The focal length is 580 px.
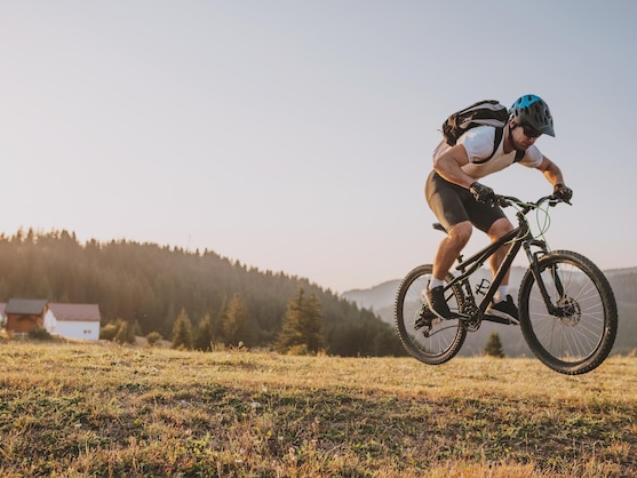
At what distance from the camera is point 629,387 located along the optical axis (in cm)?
1340

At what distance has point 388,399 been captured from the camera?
34.4 ft

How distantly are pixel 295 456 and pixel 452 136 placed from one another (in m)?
4.62

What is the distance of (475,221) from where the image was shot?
23.4 ft

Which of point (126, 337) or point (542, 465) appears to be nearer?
point (542, 465)

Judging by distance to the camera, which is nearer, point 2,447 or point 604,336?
point 604,336

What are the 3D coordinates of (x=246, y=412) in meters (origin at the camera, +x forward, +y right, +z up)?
(9.28, -1.16, -2.79)

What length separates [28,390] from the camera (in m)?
9.55

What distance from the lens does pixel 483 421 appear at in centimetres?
966

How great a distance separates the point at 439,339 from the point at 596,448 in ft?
11.6

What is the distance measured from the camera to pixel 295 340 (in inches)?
2023

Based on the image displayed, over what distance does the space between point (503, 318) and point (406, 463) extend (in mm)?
2834

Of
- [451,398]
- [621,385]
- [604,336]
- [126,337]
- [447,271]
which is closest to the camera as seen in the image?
[604,336]

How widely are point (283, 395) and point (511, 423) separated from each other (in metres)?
3.94

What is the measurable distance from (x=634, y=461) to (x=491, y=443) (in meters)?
2.13

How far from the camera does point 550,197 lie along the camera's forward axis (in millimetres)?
6255

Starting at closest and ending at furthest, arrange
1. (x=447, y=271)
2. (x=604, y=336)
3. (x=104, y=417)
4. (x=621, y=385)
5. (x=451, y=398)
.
(x=604, y=336), (x=447, y=271), (x=104, y=417), (x=451, y=398), (x=621, y=385)

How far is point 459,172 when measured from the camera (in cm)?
631

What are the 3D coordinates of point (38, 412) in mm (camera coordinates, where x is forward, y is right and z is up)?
(8555, -4131, -2556)

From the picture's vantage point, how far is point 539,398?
11116 millimetres

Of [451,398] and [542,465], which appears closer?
[542,465]

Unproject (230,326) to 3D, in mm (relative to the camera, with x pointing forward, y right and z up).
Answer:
(71923, -10961, -10904)

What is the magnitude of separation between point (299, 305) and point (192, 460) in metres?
45.2
